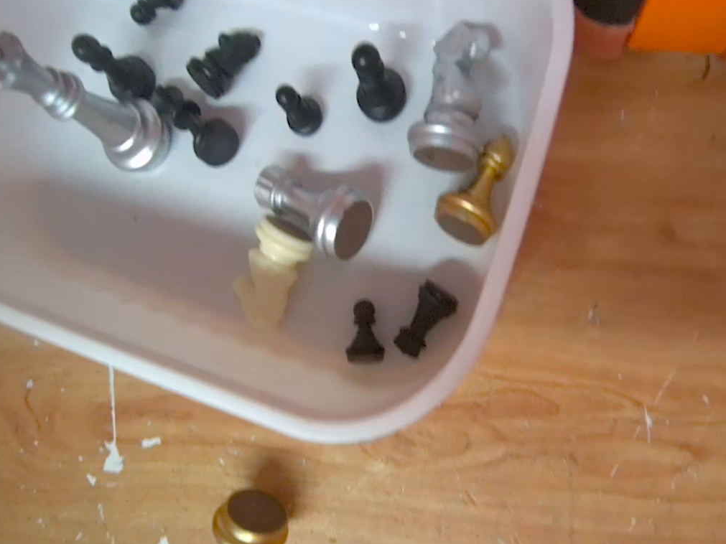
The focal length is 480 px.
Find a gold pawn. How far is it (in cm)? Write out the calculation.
Pixel: (478, 191)
Edge pixels: (451, 234), (513, 162)
Size in the image = sqrt((513 - 451)^2 + (234 - 162)^2) = 95 px
True size ≈ 3.7 cm
Depth = focal length * true size / size in the image = 480 * 3.7 / 95 = 18.7 cm
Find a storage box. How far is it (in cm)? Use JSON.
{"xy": [49, 253], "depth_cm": 23.5}
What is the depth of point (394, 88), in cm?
20.0
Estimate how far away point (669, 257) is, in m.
0.190
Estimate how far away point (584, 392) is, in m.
0.192
